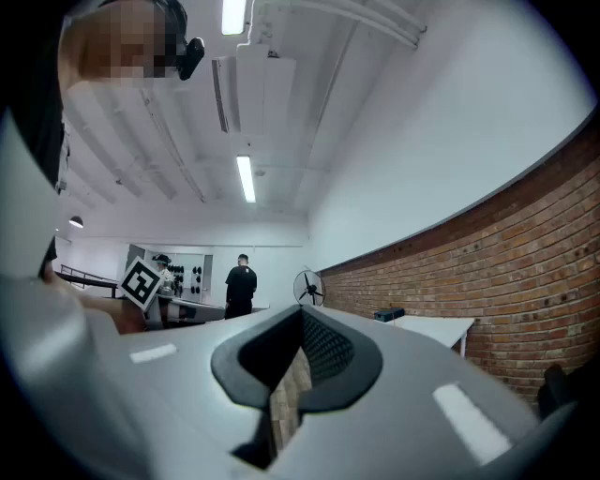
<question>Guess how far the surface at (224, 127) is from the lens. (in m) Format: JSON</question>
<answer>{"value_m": 1.24}</answer>
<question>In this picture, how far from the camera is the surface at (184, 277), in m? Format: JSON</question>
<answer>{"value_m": 3.15}</answer>
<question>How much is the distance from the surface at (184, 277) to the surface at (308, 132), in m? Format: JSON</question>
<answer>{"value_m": 4.48}</answer>
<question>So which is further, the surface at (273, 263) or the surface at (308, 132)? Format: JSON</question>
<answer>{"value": "surface at (273, 263)"}</answer>
